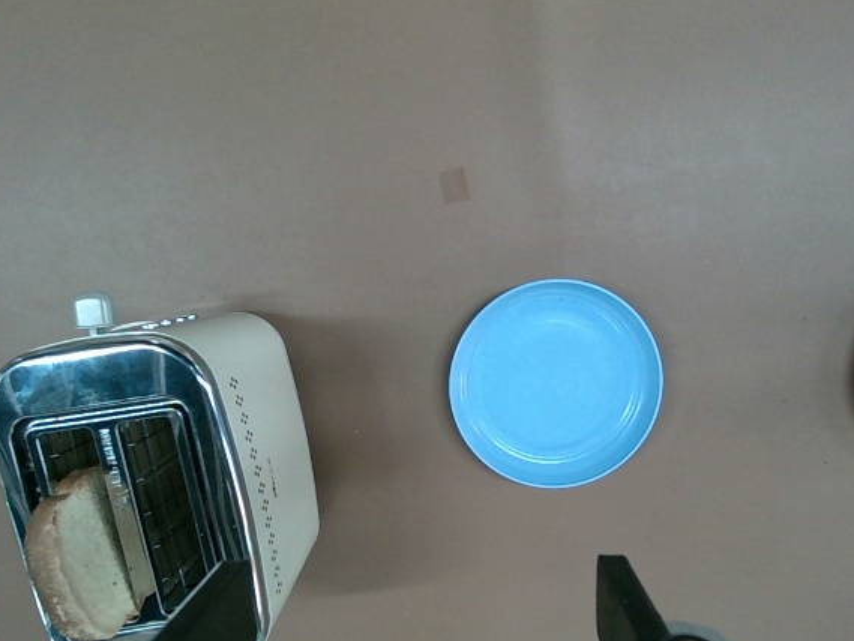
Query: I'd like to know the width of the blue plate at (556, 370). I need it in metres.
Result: The width across the blue plate at (556, 370) works out to 0.199 metres.
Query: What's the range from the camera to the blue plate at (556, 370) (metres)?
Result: The blue plate at (556, 370) sits 0.552 metres from the camera.
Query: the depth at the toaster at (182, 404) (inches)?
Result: The toaster at (182, 404) appears at a camera distance of 14.6 inches.
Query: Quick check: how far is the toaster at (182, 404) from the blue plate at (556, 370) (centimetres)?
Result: Measured point to point, the toaster at (182, 404) and the blue plate at (556, 370) are 32.3 centimetres apart.
